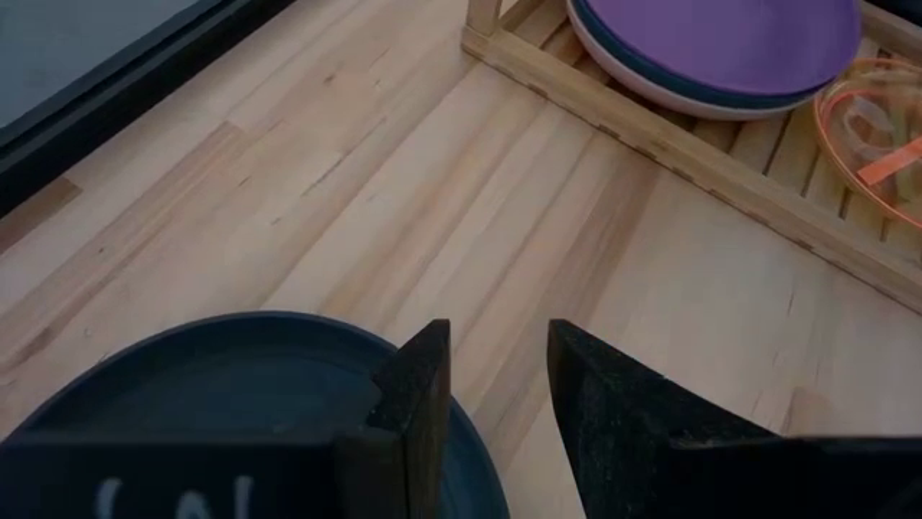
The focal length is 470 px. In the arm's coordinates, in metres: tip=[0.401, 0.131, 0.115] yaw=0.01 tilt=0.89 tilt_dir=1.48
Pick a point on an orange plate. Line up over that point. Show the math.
Orange plate: pixel (872, 123)
Going straight down, the gripper lands at: (459, 430)
Gap right in the picture ≈ 0.298 m
Gap up in the picture ≈ 0.219 m
Picture right, in the arm's axes = (cos(yaw), sin(yaw)) = (cos(0.01), sin(0.01)) = (1.000, 0.010)
Picture up, in the arm's axes = (-sin(yaw), cos(yaw)) = (-0.010, 1.000)
Move = gap right * picture right + gap up * picture up = 0.298 * (1.000, 0.010) + 0.219 * (-0.010, 1.000) = (0.296, 0.222) m
Goal = tip + move = (0.401, 0.131) + (0.296, 0.222) = (0.697, 0.353) m
Length of the move = sqrt(0.296^2 + 0.222^2) = 0.370 m
Lined up to begin with (within 0.02 m)? 0.370 >= 0.02, so no
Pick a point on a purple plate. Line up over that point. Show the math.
Purple plate: pixel (721, 42)
Going straight down, the gripper lands at: (459, 430)
Gap right in the picture ≈ 0.170 m
Gap up in the picture ≈ 0.247 m
Picture right, in the arm's axes = (cos(yaw), sin(yaw)) = (cos(0.01), sin(0.01)) = (1.000, 0.010)
Picture up, in the arm's axes = (-sin(yaw), cos(yaw)) = (-0.010, 1.000)
Move = gap right * picture right + gap up * picture up = 0.170 * (1.000, 0.010) + 0.247 * (-0.010, 1.000) = (0.168, 0.249) m
Goal = tip + move = (0.401, 0.131) + (0.168, 0.249) = (0.569, 0.380) m
Length of the move = sqrt(0.168^2 + 0.249^2) = 0.300 m
Lined up to begin with (within 0.02 m)? 0.300 >= 0.02, so no
